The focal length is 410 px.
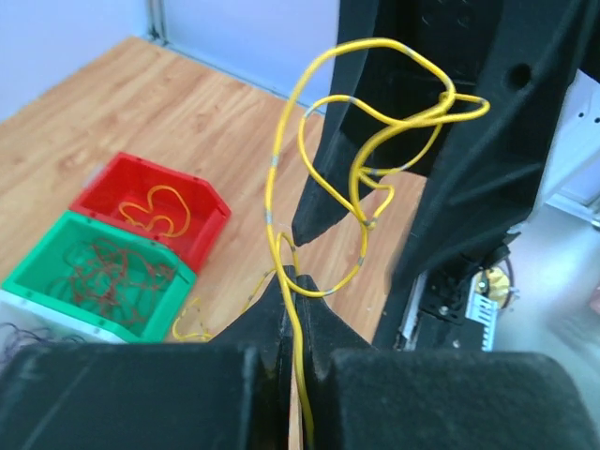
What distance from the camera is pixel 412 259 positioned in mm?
136

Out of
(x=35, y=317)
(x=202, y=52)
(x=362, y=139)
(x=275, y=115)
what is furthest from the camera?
(x=202, y=52)

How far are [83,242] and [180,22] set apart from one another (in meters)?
0.606

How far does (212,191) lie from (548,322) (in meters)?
0.560

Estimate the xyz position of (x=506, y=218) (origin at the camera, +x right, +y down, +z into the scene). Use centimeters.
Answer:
(8.3, -0.2, 16.3)

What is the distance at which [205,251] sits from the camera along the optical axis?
56.8 cm

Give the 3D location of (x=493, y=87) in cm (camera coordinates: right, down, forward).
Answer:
(6.2, -4.4, 13.0)

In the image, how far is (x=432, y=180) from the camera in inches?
5.41

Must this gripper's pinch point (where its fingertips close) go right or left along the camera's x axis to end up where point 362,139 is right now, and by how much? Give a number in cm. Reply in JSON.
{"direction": "right", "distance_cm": 2.8}

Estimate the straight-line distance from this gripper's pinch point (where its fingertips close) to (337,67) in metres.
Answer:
0.089

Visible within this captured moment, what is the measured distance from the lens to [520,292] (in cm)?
66.0

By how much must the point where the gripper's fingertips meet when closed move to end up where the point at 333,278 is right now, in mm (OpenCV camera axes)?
(52, 62, 471)

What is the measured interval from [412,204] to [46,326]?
0.586m

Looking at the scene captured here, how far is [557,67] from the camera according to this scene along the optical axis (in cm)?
13.1

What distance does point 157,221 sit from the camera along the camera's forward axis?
0.617 metres

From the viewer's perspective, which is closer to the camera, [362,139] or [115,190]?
[362,139]

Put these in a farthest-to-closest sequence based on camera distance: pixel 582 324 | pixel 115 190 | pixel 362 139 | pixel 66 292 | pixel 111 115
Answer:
pixel 111 115 → pixel 582 324 → pixel 115 190 → pixel 66 292 → pixel 362 139

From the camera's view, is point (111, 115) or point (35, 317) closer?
point (35, 317)

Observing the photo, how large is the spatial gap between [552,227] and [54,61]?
97.2 cm

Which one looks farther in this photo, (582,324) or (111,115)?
(111,115)

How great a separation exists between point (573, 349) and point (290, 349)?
2.285ft

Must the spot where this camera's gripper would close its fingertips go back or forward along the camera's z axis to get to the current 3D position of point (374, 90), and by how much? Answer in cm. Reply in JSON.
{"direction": "forward", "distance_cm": 2.1}

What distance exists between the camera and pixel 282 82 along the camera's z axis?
92.2 cm

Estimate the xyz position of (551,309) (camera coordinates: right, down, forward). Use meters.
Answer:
(0.407, 0.137, 0.649)

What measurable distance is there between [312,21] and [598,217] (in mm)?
682

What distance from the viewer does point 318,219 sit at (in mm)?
167

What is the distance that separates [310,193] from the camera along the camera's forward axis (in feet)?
0.534
